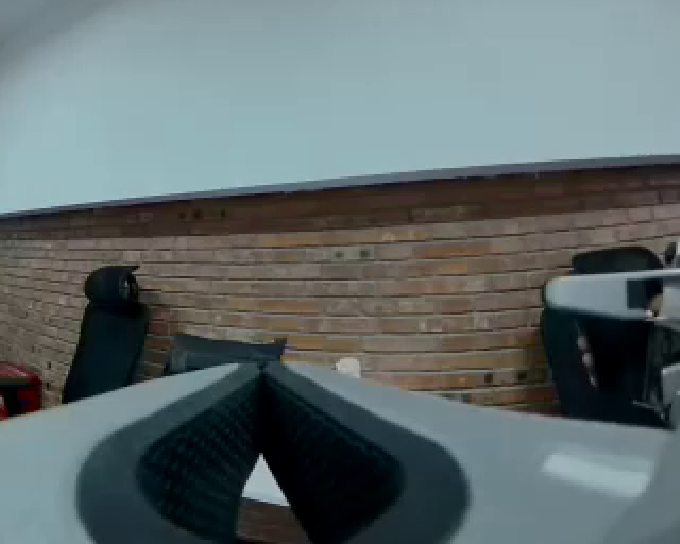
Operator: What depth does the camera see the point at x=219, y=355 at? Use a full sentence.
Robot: From the viewpoint of this photo, the point at x=219, y=355 is 0.779 meters away.
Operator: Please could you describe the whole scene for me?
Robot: The view is of an indoor space with a brick wall below a large, plain, pale blue-grey surface. Black chairs stand in front of the bricks, with something red at the left edge and part of a pale grey and black device at the right. A light grey gripper with dark ridged fingers fills the bottom of the view.
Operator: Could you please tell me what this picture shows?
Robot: It shows a close-up of a gripper with dark, textured fingers, with black chairs and a brick wall behind it.
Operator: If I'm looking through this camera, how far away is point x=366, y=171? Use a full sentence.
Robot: Relative to the camera, point x=366, y=171 sits at a depth of 0.937 meters.
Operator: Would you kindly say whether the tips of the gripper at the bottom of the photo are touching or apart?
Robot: They appear to be touching.
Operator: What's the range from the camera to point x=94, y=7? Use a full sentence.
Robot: The depth of point x=94, y=7 is 1.147 meters.
